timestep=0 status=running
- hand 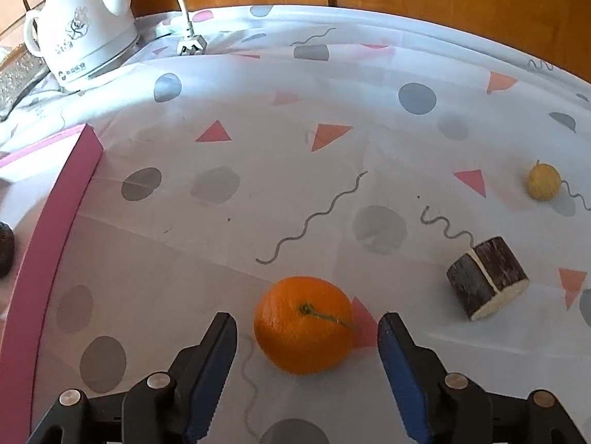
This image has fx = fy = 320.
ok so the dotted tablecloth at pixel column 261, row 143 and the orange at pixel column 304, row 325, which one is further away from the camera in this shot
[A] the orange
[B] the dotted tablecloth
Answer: B
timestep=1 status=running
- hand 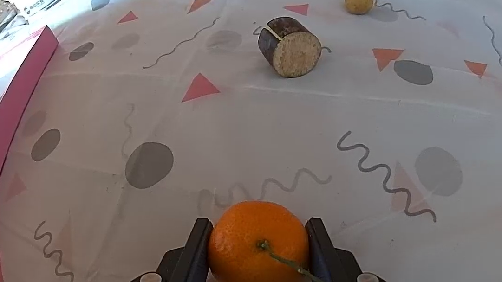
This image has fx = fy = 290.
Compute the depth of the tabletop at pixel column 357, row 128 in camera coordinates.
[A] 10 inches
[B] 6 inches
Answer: B
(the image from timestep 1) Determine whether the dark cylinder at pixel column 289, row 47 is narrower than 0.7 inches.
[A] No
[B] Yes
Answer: A
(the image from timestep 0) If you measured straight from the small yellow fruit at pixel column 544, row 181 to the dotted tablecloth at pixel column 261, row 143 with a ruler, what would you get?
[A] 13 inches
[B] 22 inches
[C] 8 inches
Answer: C
